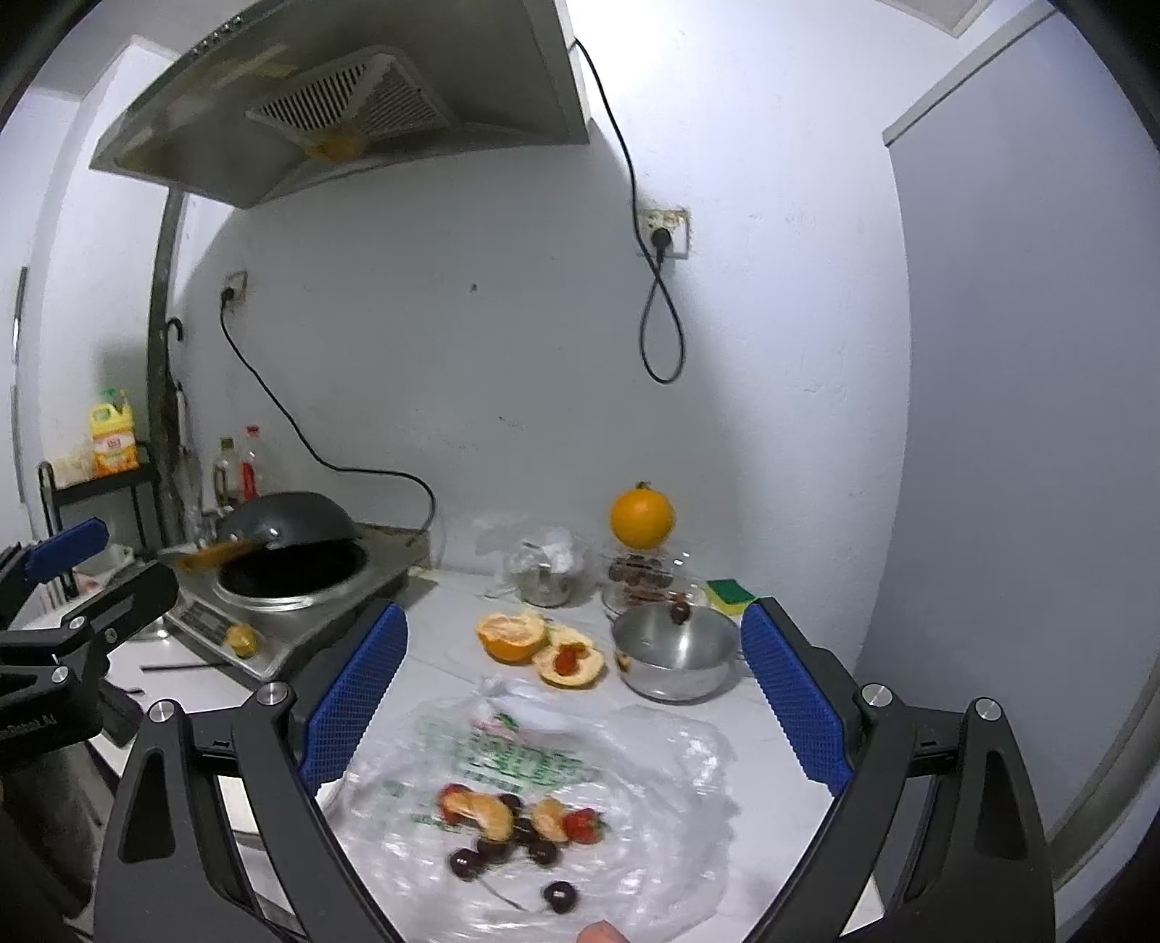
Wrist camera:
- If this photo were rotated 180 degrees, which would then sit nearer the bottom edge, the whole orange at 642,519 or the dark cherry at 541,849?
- the whole orange
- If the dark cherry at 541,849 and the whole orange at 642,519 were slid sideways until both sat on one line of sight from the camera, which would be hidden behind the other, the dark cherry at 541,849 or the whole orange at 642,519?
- the whole orange
